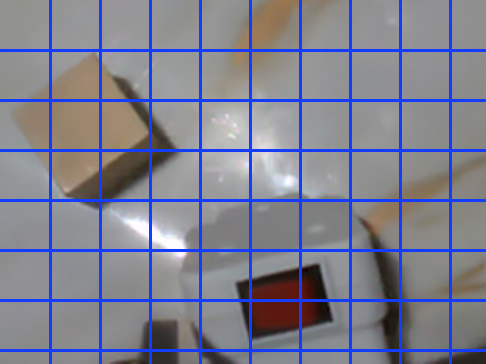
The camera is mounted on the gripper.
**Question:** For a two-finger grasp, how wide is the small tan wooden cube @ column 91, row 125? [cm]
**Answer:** 3.2 centimetres

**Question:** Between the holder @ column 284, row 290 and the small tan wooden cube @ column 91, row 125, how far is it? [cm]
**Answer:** 8.4 centimetres

